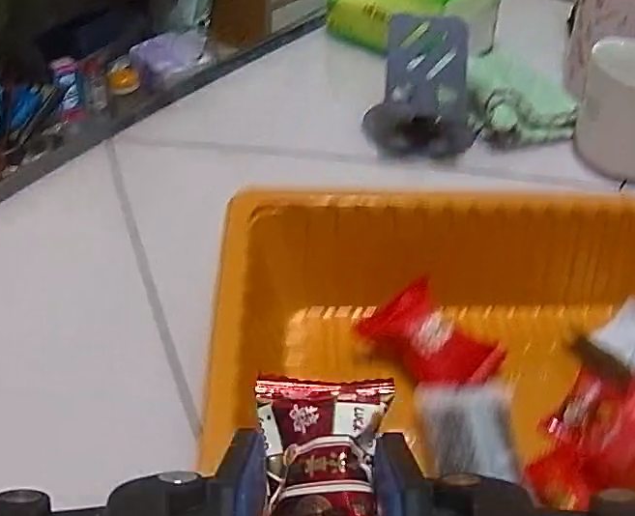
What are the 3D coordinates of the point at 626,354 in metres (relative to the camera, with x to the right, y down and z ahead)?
(0.165, 0.051, 0.357)

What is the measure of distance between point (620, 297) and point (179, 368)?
260 mm

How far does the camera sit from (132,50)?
3.886 feet

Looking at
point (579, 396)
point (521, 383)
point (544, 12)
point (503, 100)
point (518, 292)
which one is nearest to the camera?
point (579, 396)

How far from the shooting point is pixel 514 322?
402mm

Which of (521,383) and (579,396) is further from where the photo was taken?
(521,383)

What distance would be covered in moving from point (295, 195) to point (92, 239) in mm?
154

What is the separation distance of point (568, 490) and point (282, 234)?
7.67 inches

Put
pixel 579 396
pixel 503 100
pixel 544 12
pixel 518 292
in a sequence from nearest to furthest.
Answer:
pixel 579 396
pixel 518 292
pixel 503 100
pixel 544 12

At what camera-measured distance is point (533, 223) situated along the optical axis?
38.3 cm

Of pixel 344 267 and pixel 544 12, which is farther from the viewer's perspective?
pixel 544 12

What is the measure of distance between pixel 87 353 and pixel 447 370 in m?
0.193

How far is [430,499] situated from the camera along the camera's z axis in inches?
4.19

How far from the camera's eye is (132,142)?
0.539m

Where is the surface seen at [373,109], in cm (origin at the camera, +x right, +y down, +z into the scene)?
(4.5, -12.0, 57.3)

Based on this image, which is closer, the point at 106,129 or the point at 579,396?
the point at 579,396

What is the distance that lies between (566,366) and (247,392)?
184mm

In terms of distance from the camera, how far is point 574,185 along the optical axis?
1.676ft

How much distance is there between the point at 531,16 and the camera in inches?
29.37

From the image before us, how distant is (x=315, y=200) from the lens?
0.377 m

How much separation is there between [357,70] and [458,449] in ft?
1.343

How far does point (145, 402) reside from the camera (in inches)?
14.08

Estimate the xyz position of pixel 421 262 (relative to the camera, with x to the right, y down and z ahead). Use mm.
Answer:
(57, 2, 393)
